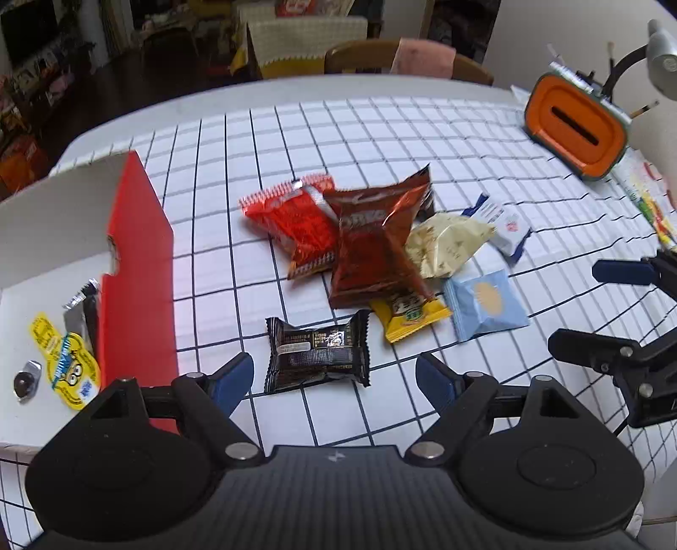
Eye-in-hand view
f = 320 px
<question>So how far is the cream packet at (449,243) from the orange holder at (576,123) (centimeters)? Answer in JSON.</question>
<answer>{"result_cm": 40.7}</answer>
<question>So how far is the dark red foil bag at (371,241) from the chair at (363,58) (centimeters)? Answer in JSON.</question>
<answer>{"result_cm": 64.6}</answer>
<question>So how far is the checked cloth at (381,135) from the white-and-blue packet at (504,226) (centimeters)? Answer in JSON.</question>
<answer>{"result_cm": 20.7}</answer>
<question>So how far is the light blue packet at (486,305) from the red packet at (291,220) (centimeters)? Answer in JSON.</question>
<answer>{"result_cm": 18.1}</answer>
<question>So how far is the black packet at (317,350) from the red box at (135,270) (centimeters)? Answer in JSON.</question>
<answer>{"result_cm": 13.5}</answer>
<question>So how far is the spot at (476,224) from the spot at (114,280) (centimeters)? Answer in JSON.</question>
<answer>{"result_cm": 26.7}</answer>
